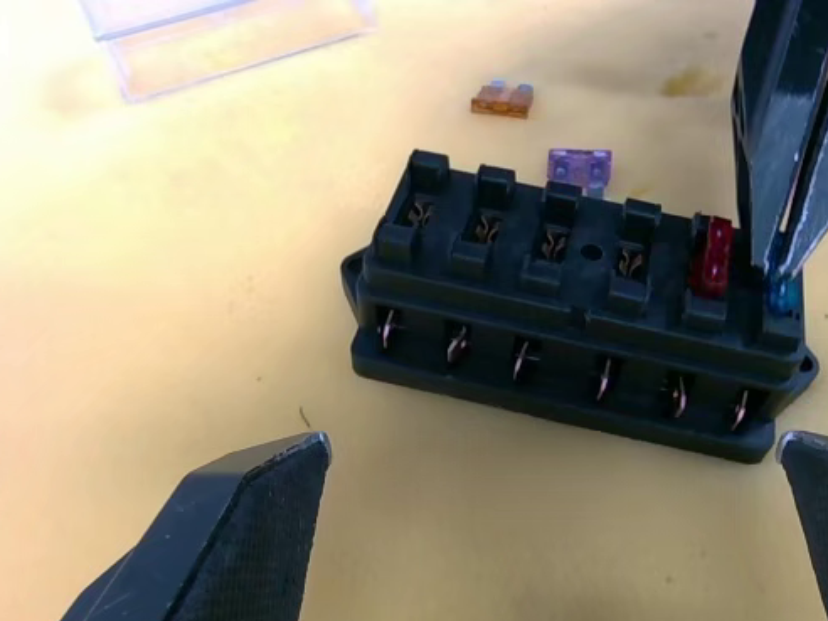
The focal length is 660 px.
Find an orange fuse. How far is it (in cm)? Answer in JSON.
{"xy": [504, 101], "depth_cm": 20.2}
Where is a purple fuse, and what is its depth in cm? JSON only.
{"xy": [579, 167], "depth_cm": 18.4}
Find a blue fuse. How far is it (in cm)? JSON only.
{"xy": [781, 297], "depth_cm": 12.7}
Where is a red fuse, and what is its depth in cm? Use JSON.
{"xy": [716, 253], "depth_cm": 13.2}
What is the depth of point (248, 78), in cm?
21.0
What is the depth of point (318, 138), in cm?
19.5
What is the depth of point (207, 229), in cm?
17.4
